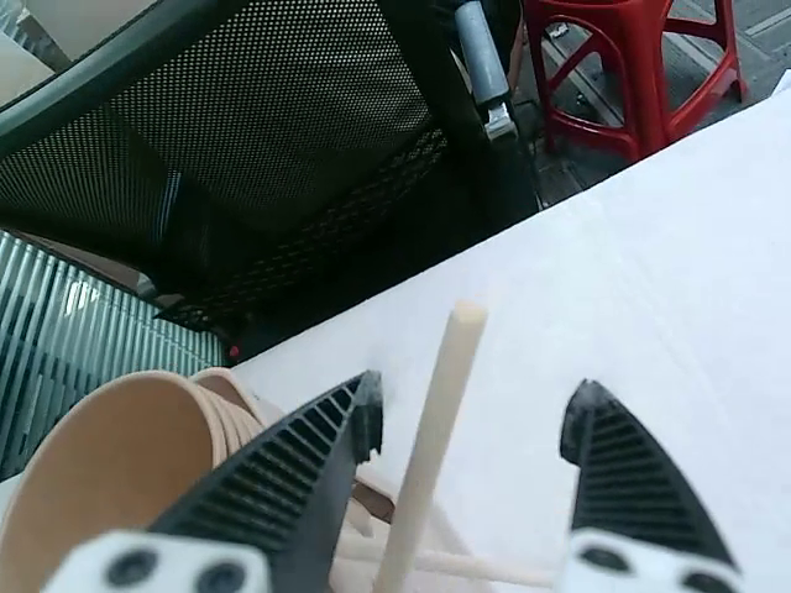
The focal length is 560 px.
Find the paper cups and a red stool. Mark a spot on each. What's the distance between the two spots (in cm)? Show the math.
Paper cups: pixel (111, 476), depth: about 18.1 cm
Red stool: pixel (629, 61), depth: about 79.5 cm
Offset in the image plane: about 57.4 cm
Depth offset = 79.5 - 18.1 = 61.4 cm
Distance = sqrt(offset in the image plane^2 + depth offset^2) = sqrt(57.4^2 + 61.4^2) = 84.1 cm
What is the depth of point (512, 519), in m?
0.275
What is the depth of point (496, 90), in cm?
50.4
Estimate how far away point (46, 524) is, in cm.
16.8
